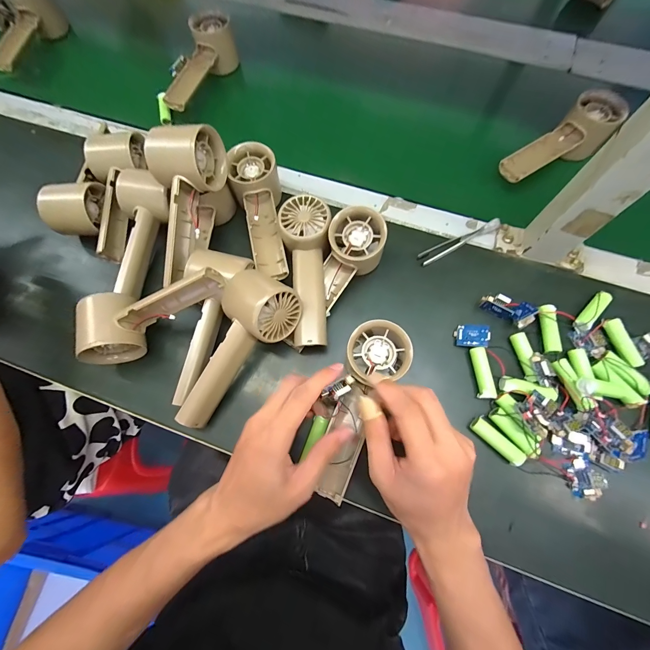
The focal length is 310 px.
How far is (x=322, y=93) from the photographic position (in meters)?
0.631

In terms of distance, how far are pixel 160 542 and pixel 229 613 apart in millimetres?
176

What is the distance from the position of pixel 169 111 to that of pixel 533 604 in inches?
33.57

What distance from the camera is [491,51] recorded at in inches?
19.31

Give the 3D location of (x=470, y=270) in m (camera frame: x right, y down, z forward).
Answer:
(0.166, -0.063, 0.352)

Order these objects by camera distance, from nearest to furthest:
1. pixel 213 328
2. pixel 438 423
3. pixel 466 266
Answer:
pixel 438 423 < pixel 213 328 < pixel 466 266

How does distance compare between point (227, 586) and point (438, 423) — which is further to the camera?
point (227, 586)

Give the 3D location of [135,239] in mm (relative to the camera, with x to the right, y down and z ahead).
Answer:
(-207, -94, 336)

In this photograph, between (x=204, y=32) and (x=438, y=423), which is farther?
(x=204, y=32)

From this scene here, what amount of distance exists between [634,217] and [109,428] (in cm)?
95.3

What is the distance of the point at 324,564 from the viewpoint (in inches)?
15.76

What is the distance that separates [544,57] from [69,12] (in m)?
1.537

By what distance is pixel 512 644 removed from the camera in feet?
0.786

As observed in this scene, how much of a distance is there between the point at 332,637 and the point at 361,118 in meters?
0.872

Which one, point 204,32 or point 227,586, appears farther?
point 204,32

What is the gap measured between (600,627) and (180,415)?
54.7 cm

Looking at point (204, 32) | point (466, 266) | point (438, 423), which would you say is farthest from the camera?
point (204, 32)

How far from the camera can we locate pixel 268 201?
1.165ft

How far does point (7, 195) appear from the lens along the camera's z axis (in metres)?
0.462

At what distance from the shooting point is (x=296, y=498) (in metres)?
0.237

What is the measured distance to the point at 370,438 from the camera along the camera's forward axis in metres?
0.236

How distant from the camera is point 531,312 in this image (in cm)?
31.0

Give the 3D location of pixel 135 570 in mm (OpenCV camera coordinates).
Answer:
(-154, 199, 250)
